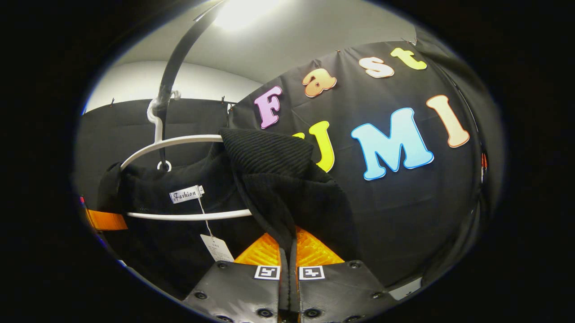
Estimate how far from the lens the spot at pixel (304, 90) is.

817 millimeters

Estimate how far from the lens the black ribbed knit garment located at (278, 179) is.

109 millimeters

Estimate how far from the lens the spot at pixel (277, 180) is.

109 millimeters

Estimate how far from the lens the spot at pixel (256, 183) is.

108 millimeters

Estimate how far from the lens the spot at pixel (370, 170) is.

576 millimeters

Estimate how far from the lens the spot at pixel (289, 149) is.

123 millimeters

